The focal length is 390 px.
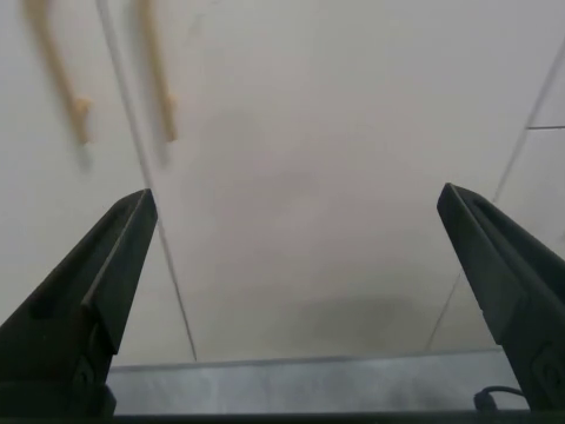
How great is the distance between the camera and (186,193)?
0.394m

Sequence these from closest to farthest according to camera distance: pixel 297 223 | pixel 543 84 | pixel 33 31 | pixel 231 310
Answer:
pixel 33 31 → pixel 543 84 → pixel 297 223 → pixel 231 310

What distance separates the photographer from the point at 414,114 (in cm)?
35.3

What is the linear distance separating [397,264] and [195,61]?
0.351m

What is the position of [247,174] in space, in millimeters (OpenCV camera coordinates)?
(-35, -37, 384)

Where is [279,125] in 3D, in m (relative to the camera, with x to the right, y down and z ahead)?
(-0.003, -0.079, 0.349)

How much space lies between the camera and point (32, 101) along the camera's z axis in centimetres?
31.4

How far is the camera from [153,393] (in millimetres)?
711

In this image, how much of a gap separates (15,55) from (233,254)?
29.0 centimetres

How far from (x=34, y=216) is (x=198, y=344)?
1.069 feet

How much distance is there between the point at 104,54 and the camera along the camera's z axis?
29.5 cm

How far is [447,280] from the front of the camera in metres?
0.536

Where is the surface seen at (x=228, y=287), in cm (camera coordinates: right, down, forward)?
(-7.2, 10.3, 50.9)

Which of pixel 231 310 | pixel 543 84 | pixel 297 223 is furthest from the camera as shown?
pixel 231 310

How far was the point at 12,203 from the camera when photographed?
38.5cm

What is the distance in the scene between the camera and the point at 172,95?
1.057ft

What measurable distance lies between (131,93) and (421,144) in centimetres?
27.3

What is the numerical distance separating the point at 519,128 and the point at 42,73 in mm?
432

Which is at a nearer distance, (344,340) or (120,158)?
(120,158)

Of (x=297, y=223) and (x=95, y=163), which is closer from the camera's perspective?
(x=95, y=163)

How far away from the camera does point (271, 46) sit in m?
0.301

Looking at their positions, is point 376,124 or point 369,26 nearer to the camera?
point 369,26

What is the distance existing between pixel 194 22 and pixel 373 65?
0.484ft
